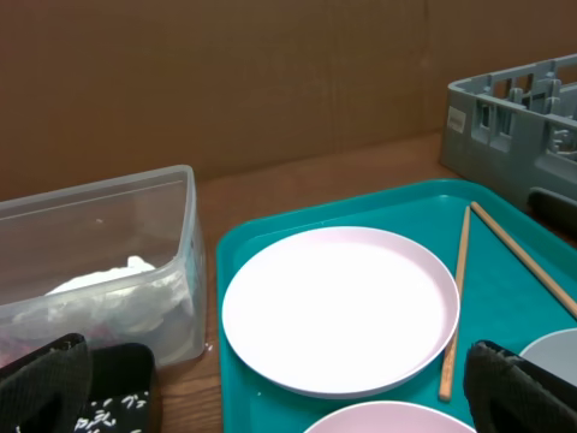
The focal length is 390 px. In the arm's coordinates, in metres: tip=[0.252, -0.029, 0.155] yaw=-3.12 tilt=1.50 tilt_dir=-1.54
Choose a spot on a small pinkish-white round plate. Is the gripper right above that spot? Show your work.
Small pinkish-white round plate: pixel (341, 300)
Spot straight below the gripper: below the picture
Error right in the picture ≈ 0.031 m
Error up in the picture ≈ 0.188 m
Picture right, in the arm's axes = (cos(yaw), sin(yaw)) = (cos(-3.12), sin(-3.12)) = (-1.000, -0.022)
Picture up, in the arm's axes = (-sin(yaw), cos(yaw)) = (0.022, -1.000)
Move = error right × picture right + error up × picture up = 0.031 × (-1.000, -0.022) + 0.188 × (0.022, -1.000) = (-0.027, -0.189) m
Goal = tip + move = (0.252, -0.029) + (-0.027, -0.189) = (0.225, -0.218) m
Distance to move = √((-0.027)² + (-0.189)²) = 0.191 m
Lined up (within 0.02 m)? 0.191 ≥ 0.02, so no
